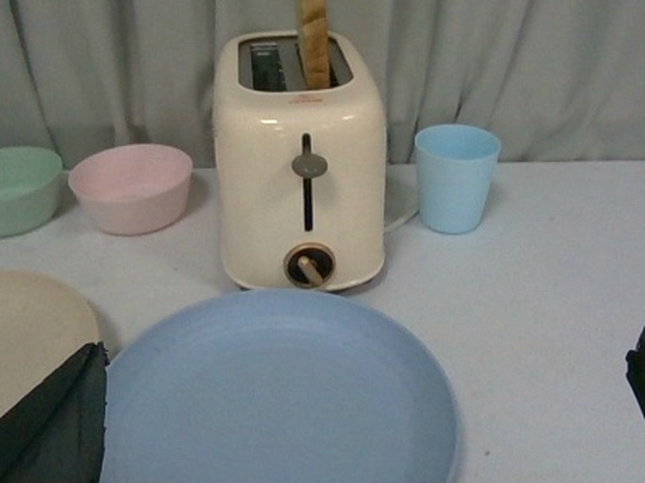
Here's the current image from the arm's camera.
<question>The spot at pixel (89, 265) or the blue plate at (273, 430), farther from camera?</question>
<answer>The spot at pixel (89, 265)</answer>
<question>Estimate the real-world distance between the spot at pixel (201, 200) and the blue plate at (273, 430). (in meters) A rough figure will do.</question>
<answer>0.32 m</answer>
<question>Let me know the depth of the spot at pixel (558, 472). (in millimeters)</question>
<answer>397 mm</answer>
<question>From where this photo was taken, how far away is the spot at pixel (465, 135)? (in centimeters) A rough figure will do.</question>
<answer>62 cm</answer>
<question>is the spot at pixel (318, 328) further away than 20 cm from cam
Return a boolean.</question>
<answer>True</answer>
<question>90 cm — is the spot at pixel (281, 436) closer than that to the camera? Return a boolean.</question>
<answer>True</answer>
